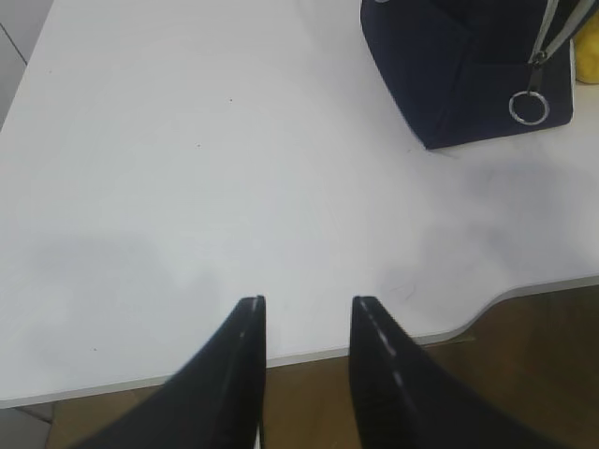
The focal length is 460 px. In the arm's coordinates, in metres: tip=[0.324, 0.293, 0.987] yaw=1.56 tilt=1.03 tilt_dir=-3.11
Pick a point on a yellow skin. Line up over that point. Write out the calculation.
Yellow skin: pixel (587, 37)
Going straight down, the gripper lands: below the image
Gap right in the image ≈ 0.232 m
Gap up in the image ≈ 0.316 m
Image right, in the arm's axes = (cos(yaw), sin(yaw)) = (cos(1.56), sin(1.56)) = (0.011, 1.000)
Image up, in the arm's axes = (-sin(yaw), cos(yaw)) = (-1.000, 0.011)
Move = gap right × image right + gap up × image up = 0.232 × (0.011, 1.000) + 0.316 × (-1.000, 0.011) = (-0.313, 0.235) m
Target = tip + move = (0.324, 0.293) + (-0.313, 0.235) = (0.011, 0.528) m
Length of the move = √((-0.313)² + 0.235²) = 0.391 m
Lined up already (within 0.02 m)? 0.391 ≥ 0.02, so no
